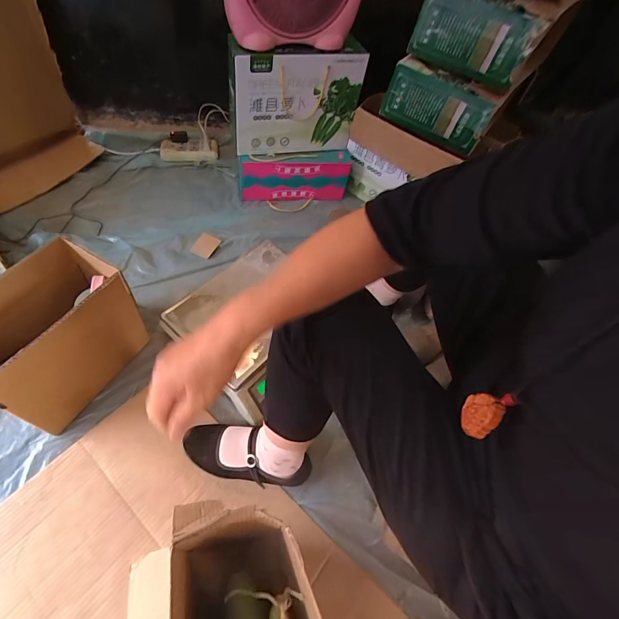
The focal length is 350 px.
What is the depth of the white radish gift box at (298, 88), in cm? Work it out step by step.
Edge pixels: (229, 91), (361, 91)
True size ≈ 36.8 cm
Apparent size = 361 - 229 = 132 px
Distance = focal length * true size / apparent size = 350 * 36.8 / 132 = 97.6 cm
